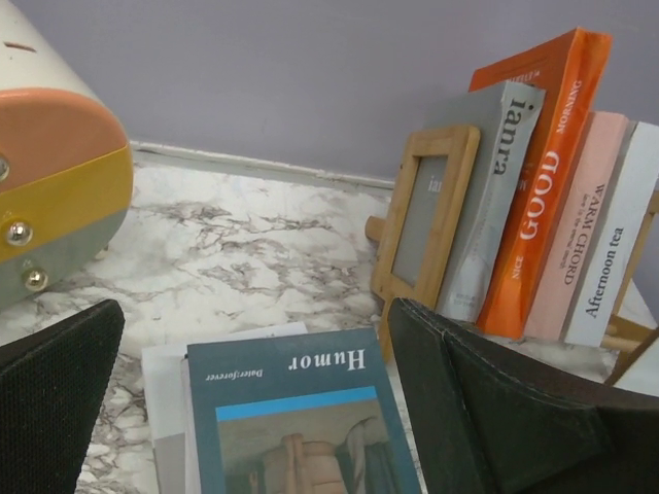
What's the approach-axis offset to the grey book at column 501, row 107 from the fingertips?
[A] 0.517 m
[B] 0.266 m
[B] 0.266 m
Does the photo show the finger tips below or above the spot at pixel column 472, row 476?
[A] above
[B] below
[A] above
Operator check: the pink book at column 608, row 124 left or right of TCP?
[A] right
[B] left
[A] right
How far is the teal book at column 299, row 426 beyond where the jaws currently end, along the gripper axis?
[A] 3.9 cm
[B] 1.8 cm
[A] 3.9 cm
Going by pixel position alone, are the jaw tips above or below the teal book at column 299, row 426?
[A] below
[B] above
[B] above
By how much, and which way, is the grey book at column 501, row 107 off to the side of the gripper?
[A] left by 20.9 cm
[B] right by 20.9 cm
[B] right by 20.9 cm
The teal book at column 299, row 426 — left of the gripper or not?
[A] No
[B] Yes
[A] No
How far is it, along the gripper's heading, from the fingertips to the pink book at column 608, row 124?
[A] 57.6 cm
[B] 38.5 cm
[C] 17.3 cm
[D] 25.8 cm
[D] 25.8 cm
